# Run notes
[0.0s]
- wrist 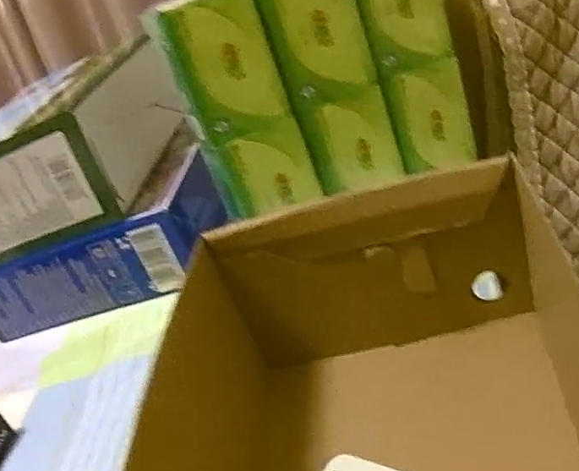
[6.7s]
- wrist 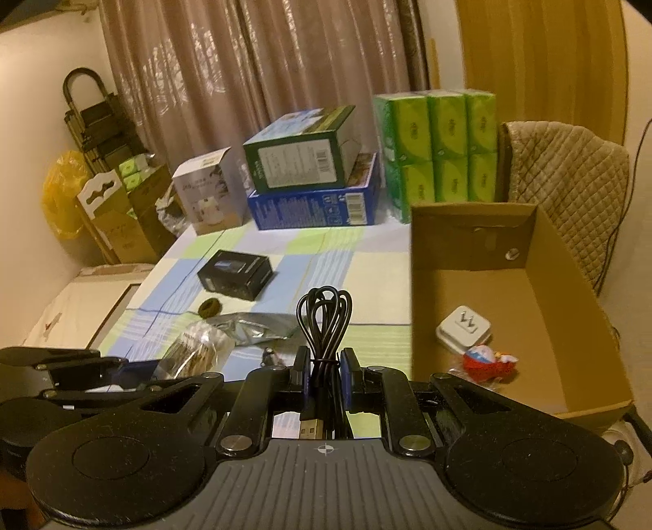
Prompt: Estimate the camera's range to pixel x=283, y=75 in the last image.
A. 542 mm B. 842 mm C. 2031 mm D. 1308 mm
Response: D. 1308 mm

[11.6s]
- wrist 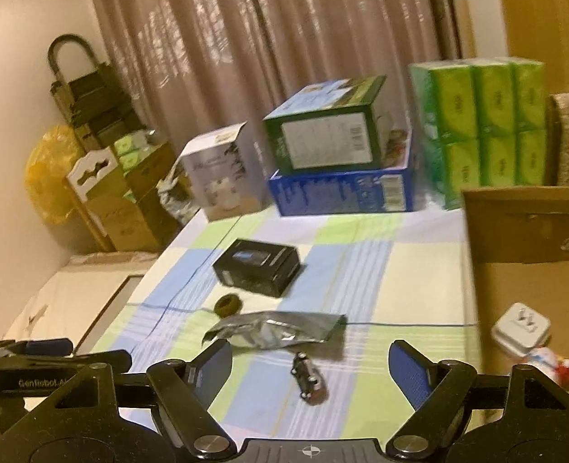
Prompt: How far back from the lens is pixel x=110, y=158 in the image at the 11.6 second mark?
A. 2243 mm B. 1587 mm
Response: B. 1587 mm

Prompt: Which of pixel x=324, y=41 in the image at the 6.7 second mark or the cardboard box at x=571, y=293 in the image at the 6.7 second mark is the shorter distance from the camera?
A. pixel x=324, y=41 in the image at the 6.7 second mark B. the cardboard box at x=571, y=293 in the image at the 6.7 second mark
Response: B. the cardboard box at x=571, y=293 in the image at the 6.7 second mark

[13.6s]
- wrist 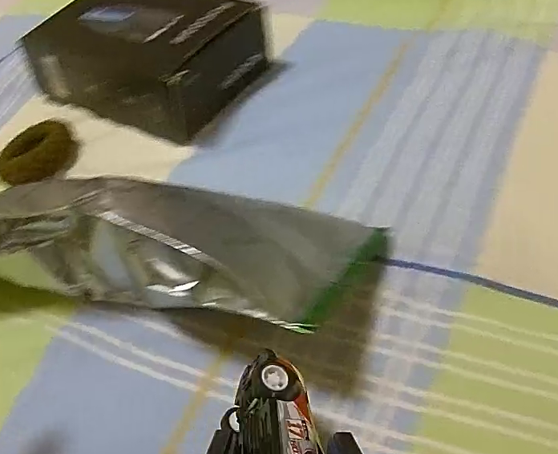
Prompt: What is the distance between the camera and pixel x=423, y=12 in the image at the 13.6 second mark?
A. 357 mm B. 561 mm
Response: A. 357 mm

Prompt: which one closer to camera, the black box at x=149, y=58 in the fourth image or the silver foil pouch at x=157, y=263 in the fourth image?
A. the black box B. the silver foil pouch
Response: B. the silver foil pouch

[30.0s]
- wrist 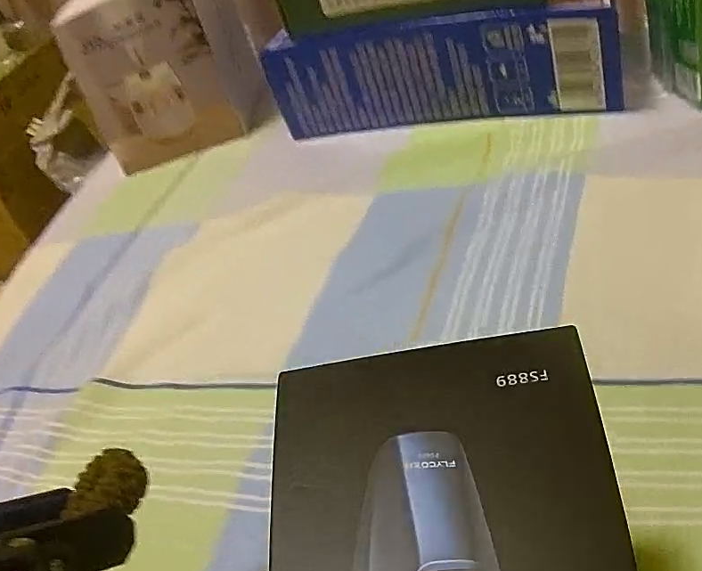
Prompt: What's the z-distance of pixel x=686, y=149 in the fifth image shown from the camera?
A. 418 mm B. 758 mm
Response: A. 418 mm

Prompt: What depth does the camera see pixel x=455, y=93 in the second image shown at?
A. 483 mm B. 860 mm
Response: A. 483 mm

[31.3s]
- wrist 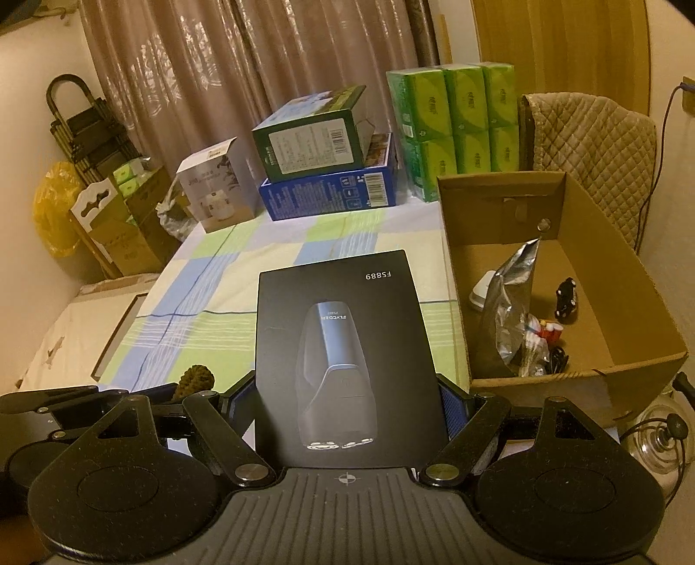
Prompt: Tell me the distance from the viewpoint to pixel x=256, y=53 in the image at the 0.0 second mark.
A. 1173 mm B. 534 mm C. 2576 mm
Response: B. 534 mm

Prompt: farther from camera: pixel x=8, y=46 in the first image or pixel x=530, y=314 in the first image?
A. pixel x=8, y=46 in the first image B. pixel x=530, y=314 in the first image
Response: A. pixel x=8, y=46 in the first image

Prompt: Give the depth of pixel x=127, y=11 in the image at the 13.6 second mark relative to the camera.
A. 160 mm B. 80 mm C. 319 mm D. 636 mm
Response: C. 319 mm

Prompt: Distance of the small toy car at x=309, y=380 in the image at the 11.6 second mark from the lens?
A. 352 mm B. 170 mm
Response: A. 352 mm

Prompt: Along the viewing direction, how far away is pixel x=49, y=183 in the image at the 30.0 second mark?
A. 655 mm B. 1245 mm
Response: B. 1245 mm

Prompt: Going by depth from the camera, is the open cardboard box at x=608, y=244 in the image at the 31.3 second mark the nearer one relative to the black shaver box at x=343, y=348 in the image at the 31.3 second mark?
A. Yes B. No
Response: B. No

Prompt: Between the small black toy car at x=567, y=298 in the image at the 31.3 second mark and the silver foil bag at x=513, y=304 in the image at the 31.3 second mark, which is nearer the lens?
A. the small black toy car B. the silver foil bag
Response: B. the silver foil bag

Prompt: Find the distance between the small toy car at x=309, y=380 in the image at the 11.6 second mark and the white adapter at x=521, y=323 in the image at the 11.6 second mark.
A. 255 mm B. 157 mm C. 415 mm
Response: A. 255 mm

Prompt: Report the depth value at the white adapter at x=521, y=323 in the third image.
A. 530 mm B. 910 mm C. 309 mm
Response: C. 309 mm

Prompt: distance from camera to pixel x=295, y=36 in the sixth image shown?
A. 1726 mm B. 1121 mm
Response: B. 1121 mm

